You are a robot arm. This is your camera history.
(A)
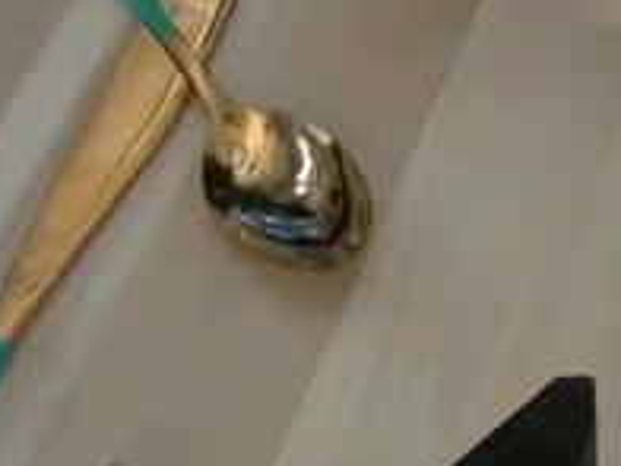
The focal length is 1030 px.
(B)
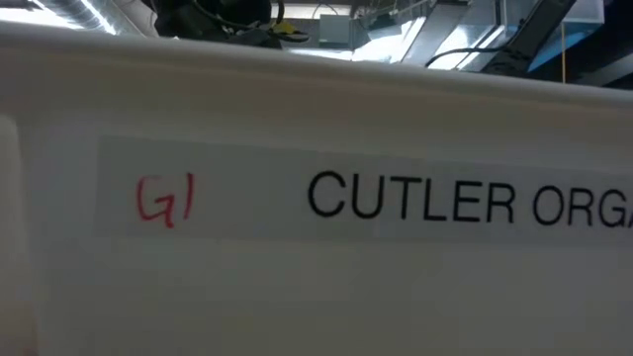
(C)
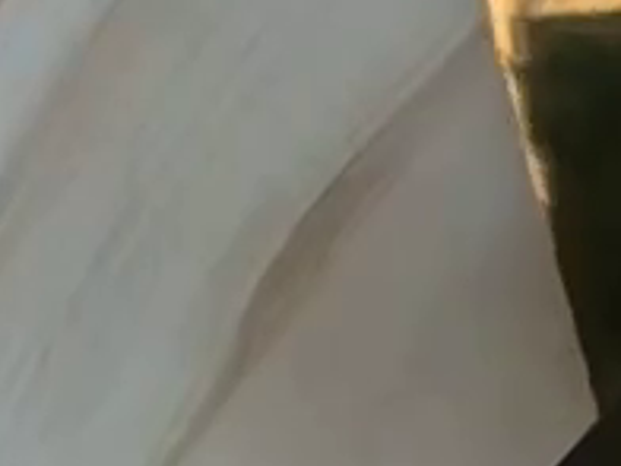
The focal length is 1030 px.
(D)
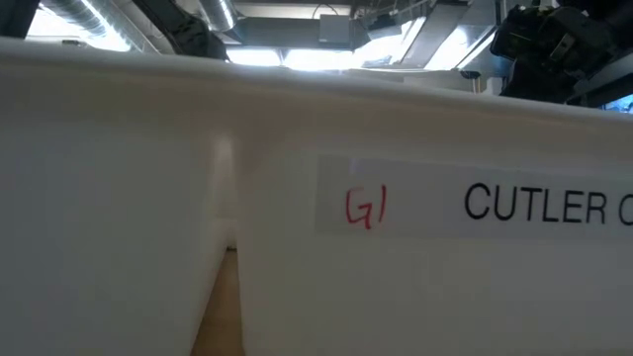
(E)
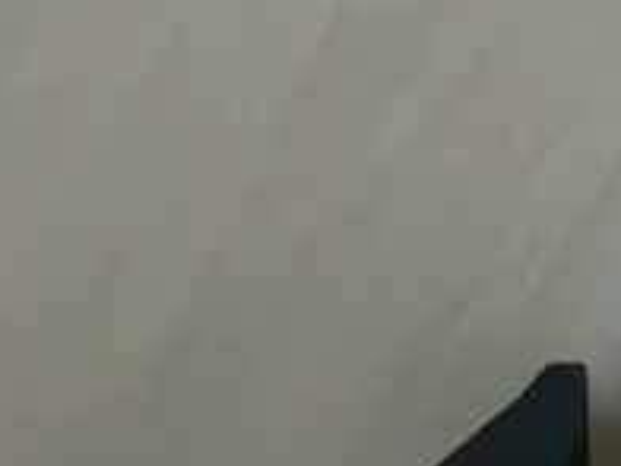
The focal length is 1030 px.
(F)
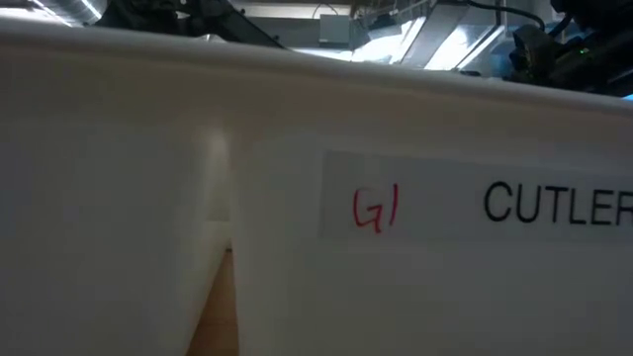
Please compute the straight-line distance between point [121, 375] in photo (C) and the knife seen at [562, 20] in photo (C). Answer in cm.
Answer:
6.4
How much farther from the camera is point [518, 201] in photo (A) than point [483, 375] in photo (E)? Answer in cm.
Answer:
16.4
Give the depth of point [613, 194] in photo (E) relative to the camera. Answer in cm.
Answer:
9.2
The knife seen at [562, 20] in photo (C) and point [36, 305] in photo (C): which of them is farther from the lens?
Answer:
point [36, 305] in photo (C)
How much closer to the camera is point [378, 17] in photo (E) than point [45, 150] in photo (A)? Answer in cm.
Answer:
16.2
